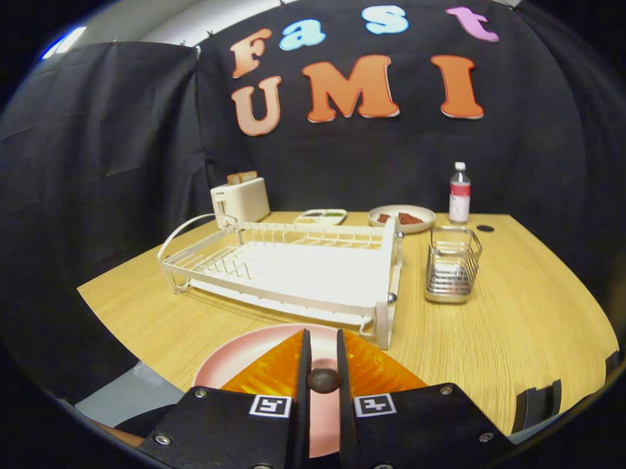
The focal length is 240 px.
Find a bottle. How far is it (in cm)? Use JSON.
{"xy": [459, 194], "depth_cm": 56.2}
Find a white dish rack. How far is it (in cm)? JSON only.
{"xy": [285, 271], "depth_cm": 44.6}
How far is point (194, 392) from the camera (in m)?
0.061
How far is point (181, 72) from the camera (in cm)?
83.2
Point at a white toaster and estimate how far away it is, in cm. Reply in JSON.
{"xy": [241, 200], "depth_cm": 68.6}
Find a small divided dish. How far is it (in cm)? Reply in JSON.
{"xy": [320, 216], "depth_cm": 74.2}
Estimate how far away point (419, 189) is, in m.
0.752
